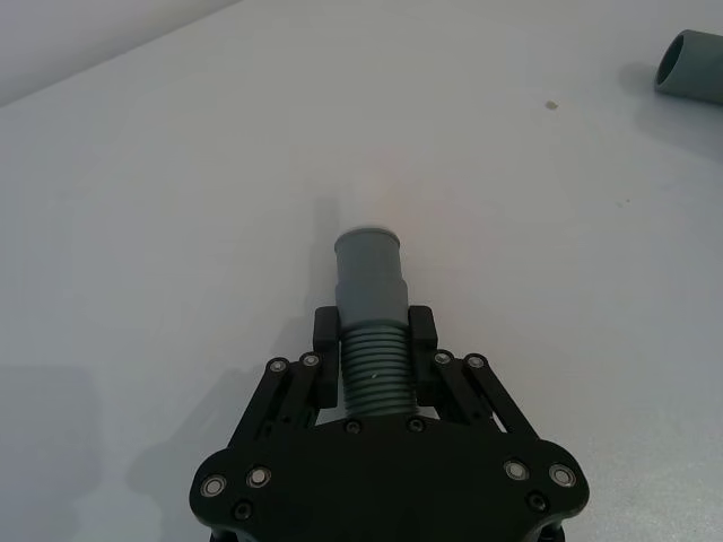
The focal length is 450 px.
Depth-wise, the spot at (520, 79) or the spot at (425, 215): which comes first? The spot at (425, 215)
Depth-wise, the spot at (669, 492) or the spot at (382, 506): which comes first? The spot at (382, 506)
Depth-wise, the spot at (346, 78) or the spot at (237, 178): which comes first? The spot at (237, 178)
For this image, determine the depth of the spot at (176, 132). ~9.0 inches
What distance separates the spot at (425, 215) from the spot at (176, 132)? ~5.3 inches
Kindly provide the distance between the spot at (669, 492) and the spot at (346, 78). ~9.3 inches
